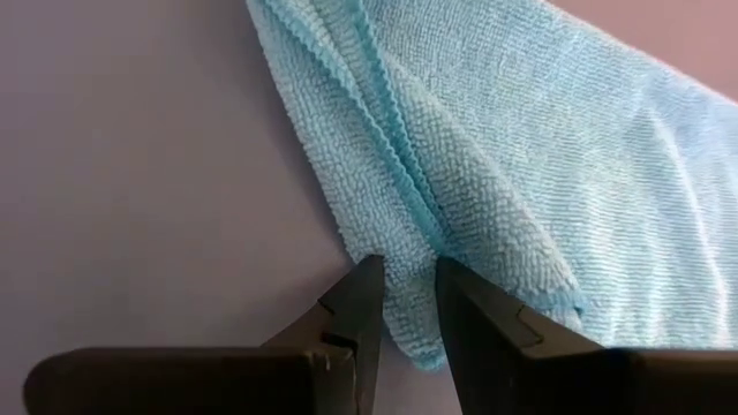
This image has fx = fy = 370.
Please tell me the depth of the point at 691,379 as seen from the camera. No need to be exact. Don't use digits.
Answer:
Three centimetres
Guess how far the point at 581,364 is from the lens. No need to be exact. Don't use digits.
Answer:
Four centimetres
Which has the larger depth value, the point at 362,295 or the point at 362,70?
Answer:
The point at 362,70
How far does the point at 446,134 lie from the point of view of this shot? No need to be exact. Don't use digits.
Answer:
Eleven centimetres
Report the depth difference of the point at 439,165 with respect to the point at 580,340. No need to be exact. Don't use digits.
Answer:
Five centimetres
How much distance lies between the point at 691,379 and the point at 362,70, point to point? No need to be exact. Don't use digits.
Answer:
Ten centimetres
Judging from the image, how far is the point at 439,165 from the point at 580,340? No need to be exact. Don't use digits.
Answer:
Six centimetres
